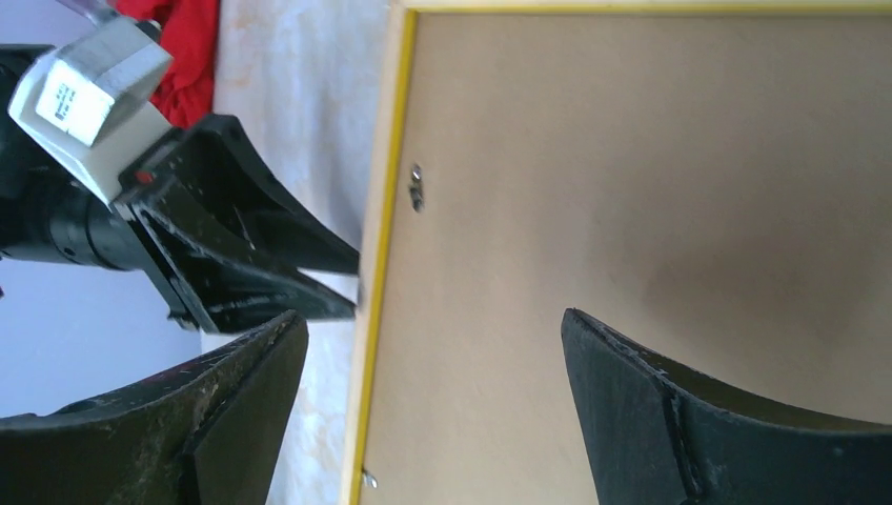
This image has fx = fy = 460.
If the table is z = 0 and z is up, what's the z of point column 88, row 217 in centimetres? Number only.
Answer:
13.7
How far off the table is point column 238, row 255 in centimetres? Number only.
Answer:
8.3
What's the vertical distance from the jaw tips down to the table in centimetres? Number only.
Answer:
6.6
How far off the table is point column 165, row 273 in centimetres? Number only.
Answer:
11.1
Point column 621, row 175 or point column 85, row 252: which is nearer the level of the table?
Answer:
point column 621, row 175
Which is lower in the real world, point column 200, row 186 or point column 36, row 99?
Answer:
point column 200, row 186
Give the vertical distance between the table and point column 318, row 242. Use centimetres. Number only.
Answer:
3.2
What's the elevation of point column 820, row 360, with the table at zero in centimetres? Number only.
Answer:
0.0
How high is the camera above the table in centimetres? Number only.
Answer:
16.0
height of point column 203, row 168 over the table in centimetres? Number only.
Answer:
8.7
